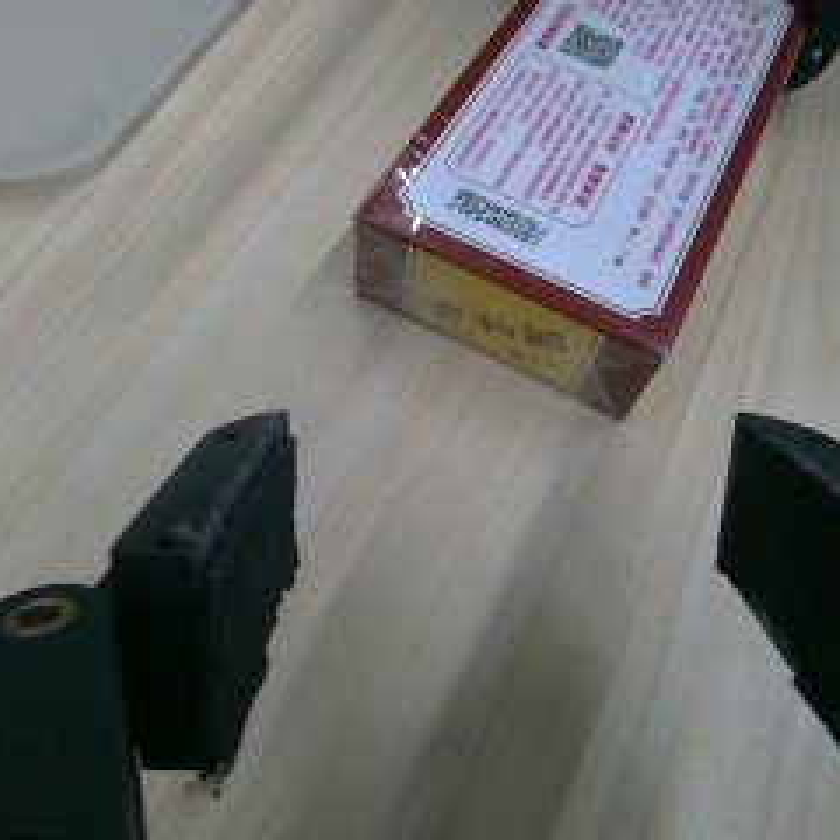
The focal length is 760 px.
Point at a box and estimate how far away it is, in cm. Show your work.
Pixel: (540, 218)
Edge pixels: (453, 89), (723, 220)
Span in the image = √((723 - 453)² + (220 - 89)²) = 300 px
Real span ≈ 5.8 cm
Depth = focal length · real span / span in the image = 760 · 5.8 / 300 = 14.7 cm
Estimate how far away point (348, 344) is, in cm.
14.9
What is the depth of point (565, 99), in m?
0.150
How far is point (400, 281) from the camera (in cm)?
14.4
